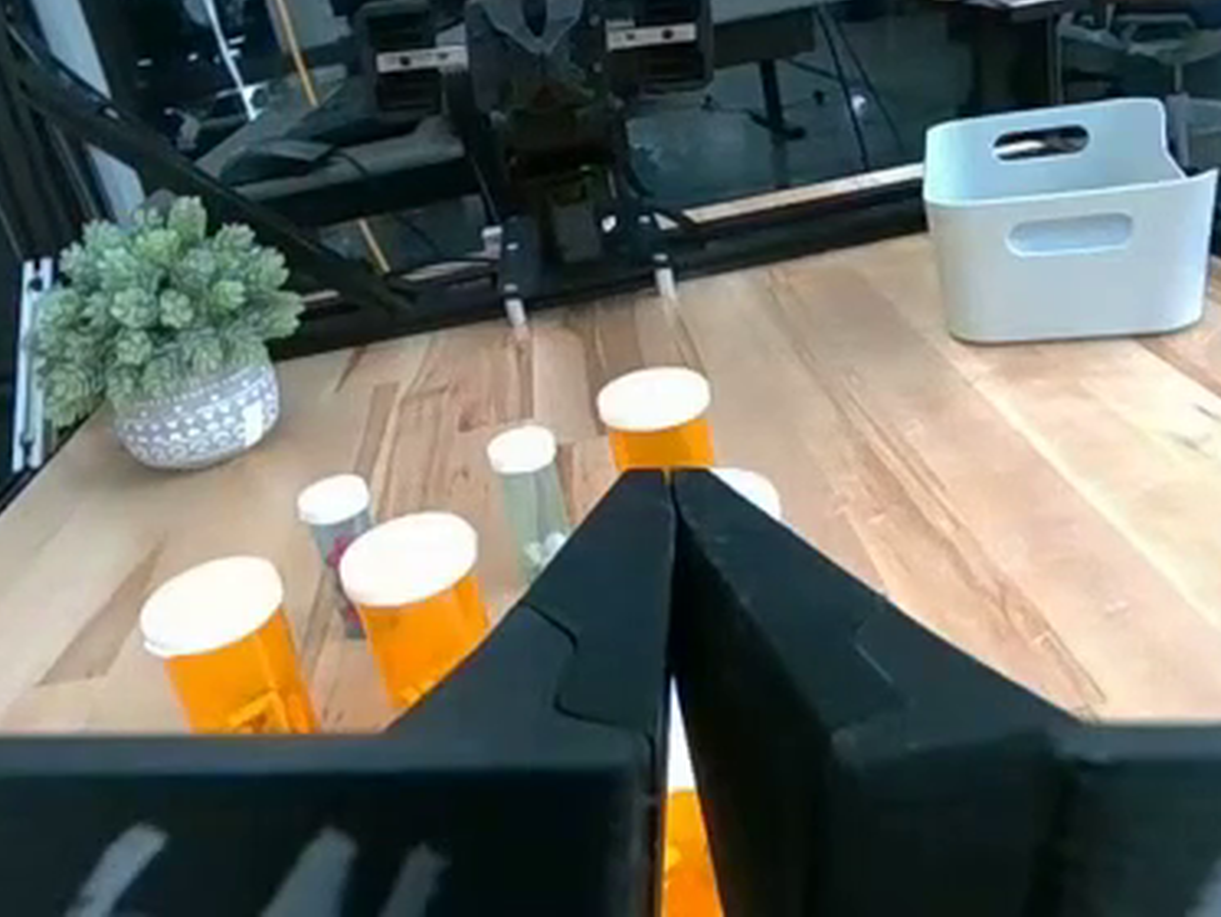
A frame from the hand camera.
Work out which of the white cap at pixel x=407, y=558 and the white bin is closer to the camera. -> the white cap
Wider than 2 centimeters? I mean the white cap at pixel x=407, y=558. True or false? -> true
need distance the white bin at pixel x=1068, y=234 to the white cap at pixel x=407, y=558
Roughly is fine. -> around 37 centimeters
